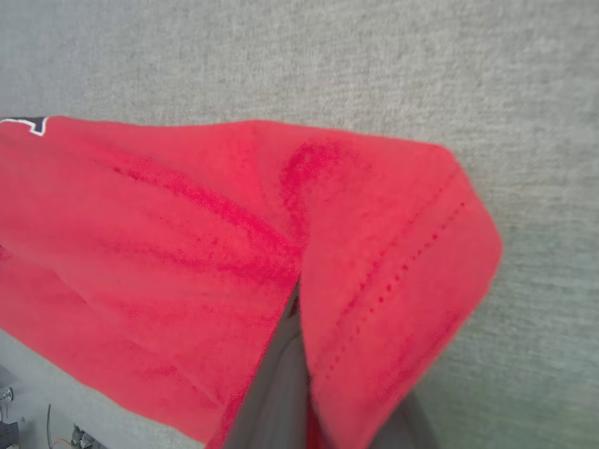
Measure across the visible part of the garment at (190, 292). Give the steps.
Real size ≈ 13.2 cm
Opposite edges: (175, 427), (209, 126)
Apparent size = sqrt((209 - 175)^2 + (427 - 126)^2) = 303 px
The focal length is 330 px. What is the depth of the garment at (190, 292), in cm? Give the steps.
Distance = focal length * real size / apparent size = 330 * 13.2 / 303 = 14.4 cm
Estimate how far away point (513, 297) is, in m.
0.086
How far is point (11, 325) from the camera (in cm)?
20.8
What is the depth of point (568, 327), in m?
0.081
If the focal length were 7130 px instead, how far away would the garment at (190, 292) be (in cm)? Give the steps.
Distance = focal length * real size / apparent size = 7130 * 13.2 / 303 = 310.6 cm
